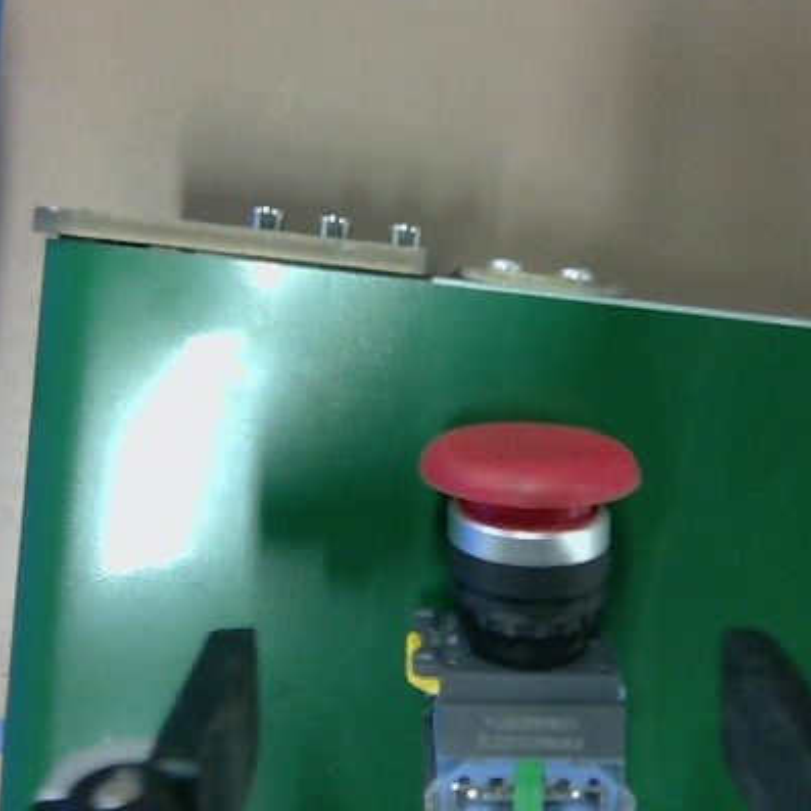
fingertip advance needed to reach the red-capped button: 2.4 cm
